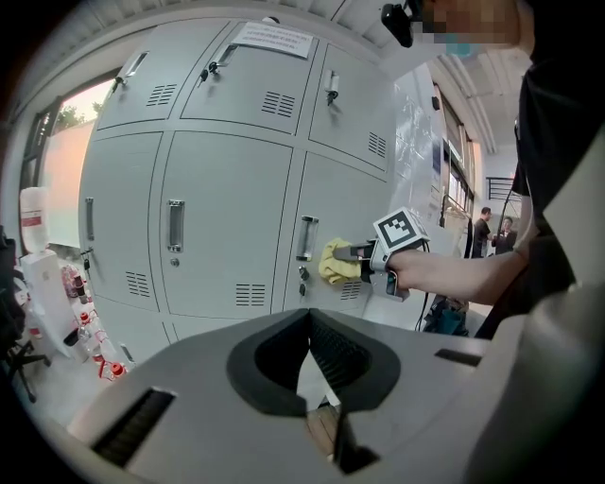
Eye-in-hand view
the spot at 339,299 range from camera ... 410mm
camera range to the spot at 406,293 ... 232mm
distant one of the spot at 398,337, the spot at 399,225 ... the spot at 399,225
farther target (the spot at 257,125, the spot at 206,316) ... the spot at 206,316
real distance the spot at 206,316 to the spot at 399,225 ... 461mm
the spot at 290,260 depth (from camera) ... 331mm
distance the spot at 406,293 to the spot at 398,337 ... 229mm
